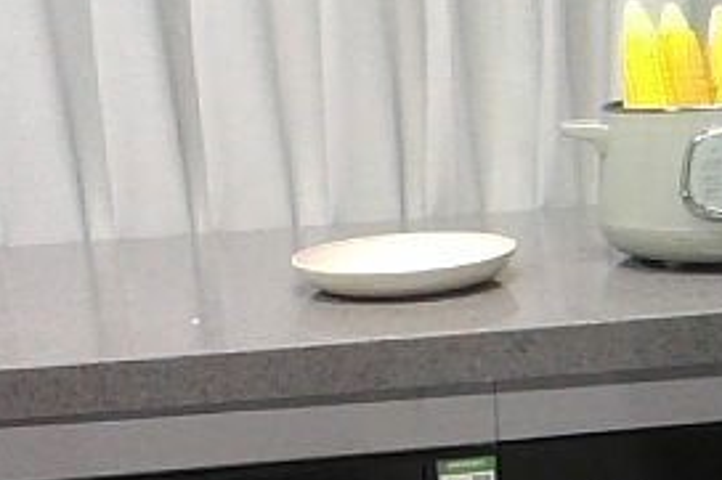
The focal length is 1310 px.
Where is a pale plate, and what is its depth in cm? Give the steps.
Position in the image: (449, 269)
Endpoints: (301, 271), (508, 257)
Apparent size = √((508 − 301)² + (271 − 257)²) = 207 px
Physical size ≈ 17.2 cm
Depth = focal length × physical size / apparent size = 1310 × 17.2 / 207 = 108.9 cm
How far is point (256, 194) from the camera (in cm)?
154.8
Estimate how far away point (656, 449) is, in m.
1.000
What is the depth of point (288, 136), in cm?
154.7
